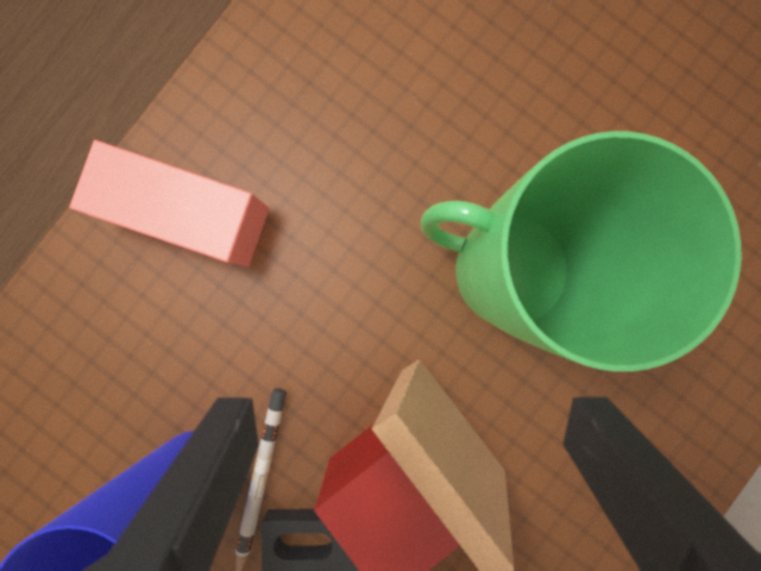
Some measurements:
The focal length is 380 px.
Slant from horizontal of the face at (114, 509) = 90°
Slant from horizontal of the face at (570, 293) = 84°
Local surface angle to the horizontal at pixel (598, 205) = 87°
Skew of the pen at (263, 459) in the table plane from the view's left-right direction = 77°
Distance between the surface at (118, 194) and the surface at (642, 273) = 31.7 centimetres
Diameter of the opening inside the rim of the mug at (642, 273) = 9.4 centimetres
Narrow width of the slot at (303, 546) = 1.8 centimetres
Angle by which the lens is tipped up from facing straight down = 2°
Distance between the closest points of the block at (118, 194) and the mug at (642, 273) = 11.0 centimetres
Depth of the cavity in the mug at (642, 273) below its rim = 12.5 centimetres
